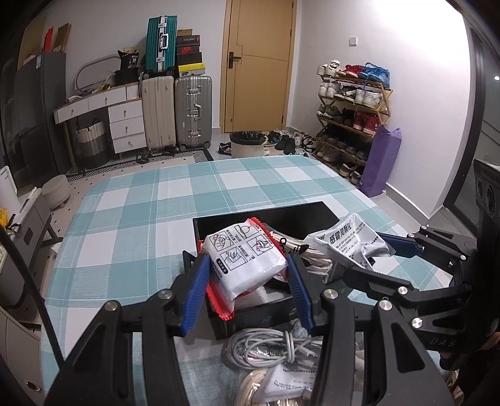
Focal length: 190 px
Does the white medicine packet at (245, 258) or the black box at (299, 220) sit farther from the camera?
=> the black box
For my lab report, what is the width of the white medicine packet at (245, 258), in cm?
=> 4.3 centimeters
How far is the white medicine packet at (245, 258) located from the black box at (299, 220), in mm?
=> 161 millimeters
